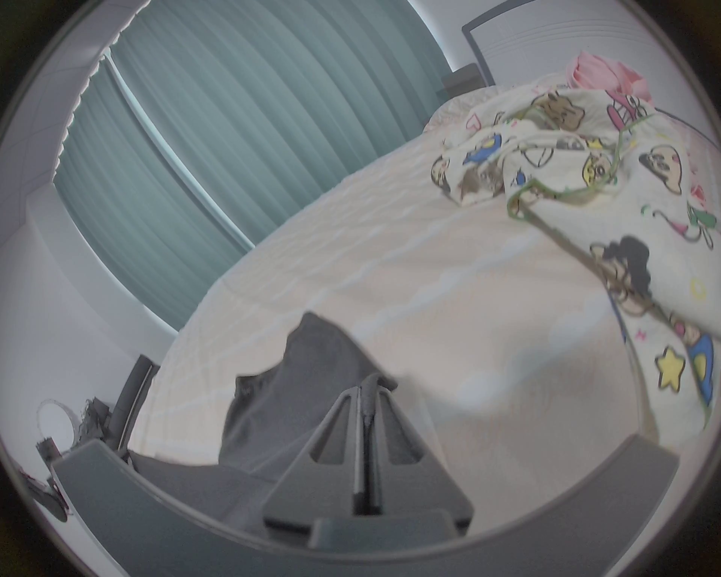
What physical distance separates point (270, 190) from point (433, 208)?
124.1 centimetres

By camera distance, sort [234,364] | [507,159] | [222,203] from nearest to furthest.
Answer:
[507,159] → [234,364] → [222,203]

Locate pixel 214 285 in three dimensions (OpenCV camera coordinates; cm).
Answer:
(-90.1, -2.1, 102.9)

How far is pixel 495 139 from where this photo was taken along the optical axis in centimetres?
13.6

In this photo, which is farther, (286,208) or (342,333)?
(286,208)

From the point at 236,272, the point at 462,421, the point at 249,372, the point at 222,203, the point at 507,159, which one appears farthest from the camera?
the point at 222,203

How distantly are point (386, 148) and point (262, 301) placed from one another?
1205mm

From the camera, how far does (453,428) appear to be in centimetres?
7.7

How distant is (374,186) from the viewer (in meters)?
0.451

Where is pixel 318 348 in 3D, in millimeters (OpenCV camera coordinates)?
(-34, 49, 153)

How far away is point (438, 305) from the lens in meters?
0.131

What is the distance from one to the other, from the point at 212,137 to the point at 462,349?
1.561 m

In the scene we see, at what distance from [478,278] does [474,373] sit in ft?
0.223

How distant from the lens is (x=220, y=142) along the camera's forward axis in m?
0.861

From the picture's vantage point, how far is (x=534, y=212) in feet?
0.360

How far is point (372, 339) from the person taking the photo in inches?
5.64

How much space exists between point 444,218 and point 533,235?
9.5cm

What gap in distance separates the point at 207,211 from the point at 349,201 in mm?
1279

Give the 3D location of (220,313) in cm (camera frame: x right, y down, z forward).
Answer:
(-39.2, 6.9, 47.1)

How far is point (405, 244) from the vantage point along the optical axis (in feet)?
0.668

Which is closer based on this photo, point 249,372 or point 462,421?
point 462,421

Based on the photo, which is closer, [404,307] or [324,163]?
[404,307]

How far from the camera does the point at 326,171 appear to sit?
109.4 centimetres
